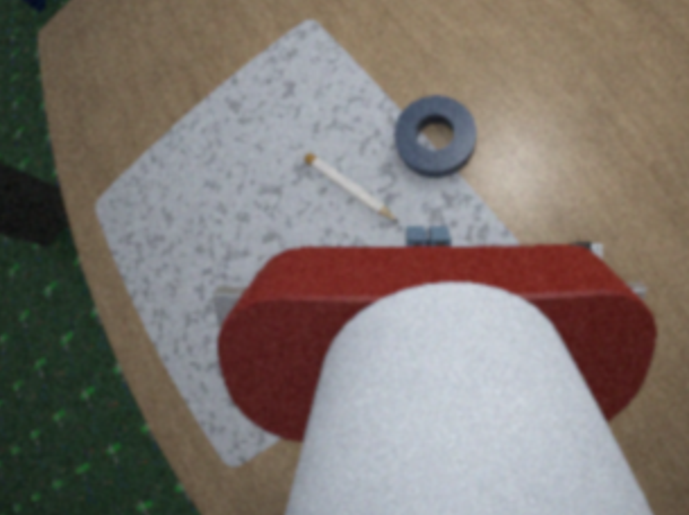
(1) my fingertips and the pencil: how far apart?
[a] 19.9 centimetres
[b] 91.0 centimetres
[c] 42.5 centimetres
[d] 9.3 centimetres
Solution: [a]
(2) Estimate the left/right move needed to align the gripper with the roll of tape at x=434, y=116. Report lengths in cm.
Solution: Right: 1.7 centimetres.
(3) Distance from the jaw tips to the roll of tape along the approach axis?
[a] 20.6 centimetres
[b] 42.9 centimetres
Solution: [a]
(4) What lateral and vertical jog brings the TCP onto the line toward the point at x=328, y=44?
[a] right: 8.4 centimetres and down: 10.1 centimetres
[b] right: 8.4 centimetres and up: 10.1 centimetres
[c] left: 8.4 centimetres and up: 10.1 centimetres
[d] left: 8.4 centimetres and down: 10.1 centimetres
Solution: [c]
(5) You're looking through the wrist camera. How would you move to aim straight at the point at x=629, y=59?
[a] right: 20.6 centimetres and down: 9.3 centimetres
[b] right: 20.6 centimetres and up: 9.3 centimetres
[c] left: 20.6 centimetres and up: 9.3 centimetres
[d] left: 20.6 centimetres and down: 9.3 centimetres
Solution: [b]
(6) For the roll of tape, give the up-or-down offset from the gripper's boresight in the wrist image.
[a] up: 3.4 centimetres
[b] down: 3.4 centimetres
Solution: [a]
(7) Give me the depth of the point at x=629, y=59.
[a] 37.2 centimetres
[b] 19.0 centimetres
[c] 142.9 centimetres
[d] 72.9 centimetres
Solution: [a]
